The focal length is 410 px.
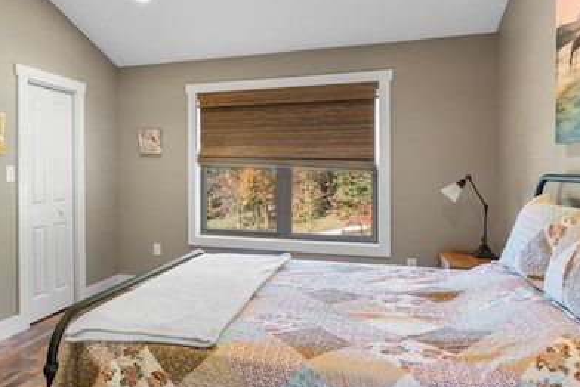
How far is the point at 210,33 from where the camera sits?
365 cm

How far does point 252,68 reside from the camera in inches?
157

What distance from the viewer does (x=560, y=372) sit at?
1.27 metres

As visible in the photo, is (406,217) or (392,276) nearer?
(392,276)

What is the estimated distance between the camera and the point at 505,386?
1.26 metres

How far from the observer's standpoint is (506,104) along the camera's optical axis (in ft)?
11.3

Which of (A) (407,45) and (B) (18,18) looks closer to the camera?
(B) (18,18)

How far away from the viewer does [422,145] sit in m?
3.80

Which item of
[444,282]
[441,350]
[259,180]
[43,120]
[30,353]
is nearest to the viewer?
[441,350]

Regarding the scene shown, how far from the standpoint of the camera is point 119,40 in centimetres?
378

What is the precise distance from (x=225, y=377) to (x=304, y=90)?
2.99 m

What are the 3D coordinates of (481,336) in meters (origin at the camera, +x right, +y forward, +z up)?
(0.63, 1.54, -0.48)

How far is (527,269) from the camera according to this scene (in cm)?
199

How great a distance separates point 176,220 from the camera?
167 inches

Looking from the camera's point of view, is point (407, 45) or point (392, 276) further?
point (407, 45)

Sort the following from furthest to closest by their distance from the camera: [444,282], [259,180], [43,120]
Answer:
[259,180], [43,120], [444,282]

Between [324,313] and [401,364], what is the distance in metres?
0.45

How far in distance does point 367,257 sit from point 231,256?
174 centimetres

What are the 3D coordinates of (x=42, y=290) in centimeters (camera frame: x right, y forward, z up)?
(-218, 337, -85)

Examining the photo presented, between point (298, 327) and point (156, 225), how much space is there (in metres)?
3.07

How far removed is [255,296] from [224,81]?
8.80 ft

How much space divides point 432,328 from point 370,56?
2.80m

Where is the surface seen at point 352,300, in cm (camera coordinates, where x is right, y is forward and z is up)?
(26, 193, -47)
